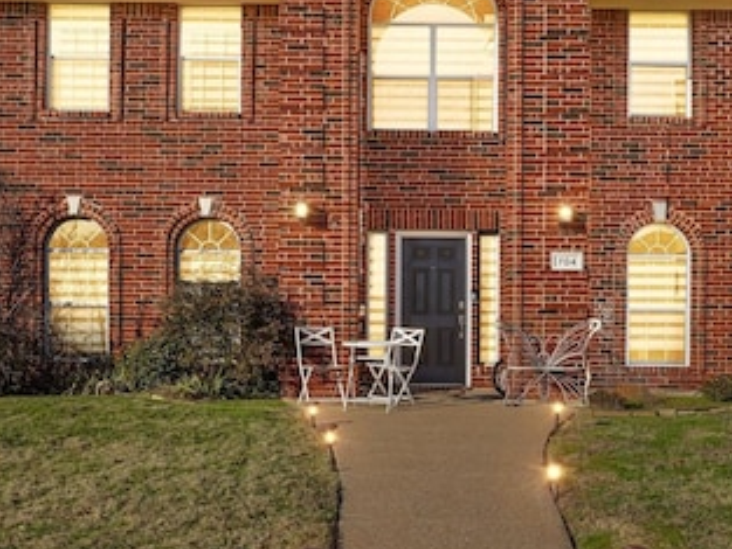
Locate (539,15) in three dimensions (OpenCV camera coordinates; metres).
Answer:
(2.24, -3.37, 11.20)

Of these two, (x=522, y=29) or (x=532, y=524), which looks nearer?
(x=532, y=524)

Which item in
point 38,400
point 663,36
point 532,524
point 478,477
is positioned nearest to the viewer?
point 532,524

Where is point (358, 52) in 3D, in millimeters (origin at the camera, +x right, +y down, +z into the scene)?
(-86, -2919, 11515)

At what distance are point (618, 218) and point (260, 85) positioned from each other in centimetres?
559

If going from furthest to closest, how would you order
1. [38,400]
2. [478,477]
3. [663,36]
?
[663,36]
[38,400]
[478,477]

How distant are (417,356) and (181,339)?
304cm

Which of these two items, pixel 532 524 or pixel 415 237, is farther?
pixel 415 237

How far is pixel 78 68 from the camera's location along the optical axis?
13.2 metres

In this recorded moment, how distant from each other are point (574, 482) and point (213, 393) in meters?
5.34

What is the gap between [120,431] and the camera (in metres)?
9.05

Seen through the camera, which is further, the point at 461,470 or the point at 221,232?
the point at 221,232

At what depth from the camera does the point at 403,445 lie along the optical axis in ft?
28.1

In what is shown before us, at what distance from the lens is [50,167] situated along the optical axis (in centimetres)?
1315

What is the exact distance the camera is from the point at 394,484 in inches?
285

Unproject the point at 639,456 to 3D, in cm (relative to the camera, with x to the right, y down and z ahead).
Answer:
(247, 164, 797)

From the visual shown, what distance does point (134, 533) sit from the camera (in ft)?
19.8

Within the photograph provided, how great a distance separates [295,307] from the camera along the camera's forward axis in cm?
1144

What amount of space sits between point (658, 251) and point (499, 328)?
3.02 meters

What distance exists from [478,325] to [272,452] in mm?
4986

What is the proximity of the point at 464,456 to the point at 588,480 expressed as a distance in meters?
1.27

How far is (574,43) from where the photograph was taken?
36.6 ft

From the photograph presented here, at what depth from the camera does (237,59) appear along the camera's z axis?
13109 mm
